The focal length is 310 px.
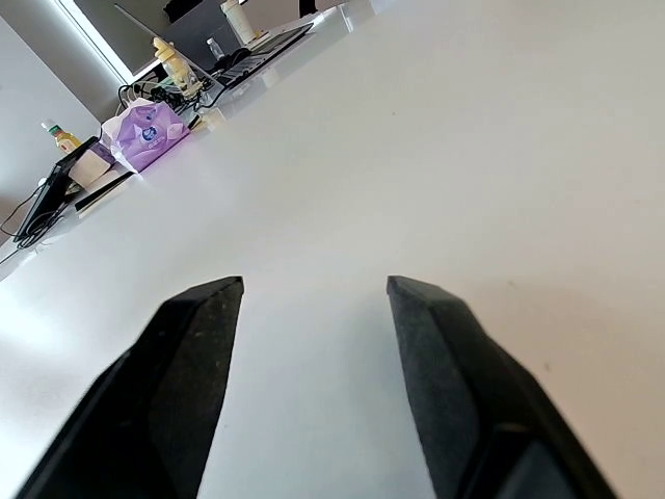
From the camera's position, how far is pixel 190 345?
6.7cm

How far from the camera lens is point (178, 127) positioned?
0.547 metres

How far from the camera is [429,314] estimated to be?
71mm

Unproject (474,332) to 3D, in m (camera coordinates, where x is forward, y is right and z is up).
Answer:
(0.065, 0.031, -0.013)

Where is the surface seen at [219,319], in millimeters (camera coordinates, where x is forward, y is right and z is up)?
(84, -28, -14)

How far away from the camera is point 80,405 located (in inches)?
2.30

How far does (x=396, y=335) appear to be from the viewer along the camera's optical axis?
0.096 metres

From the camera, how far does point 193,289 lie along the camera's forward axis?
0.282 ft

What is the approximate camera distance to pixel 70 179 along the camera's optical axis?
803 millimetres

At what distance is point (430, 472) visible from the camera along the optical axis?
0.227 feet

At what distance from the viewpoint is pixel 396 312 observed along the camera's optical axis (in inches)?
3.75
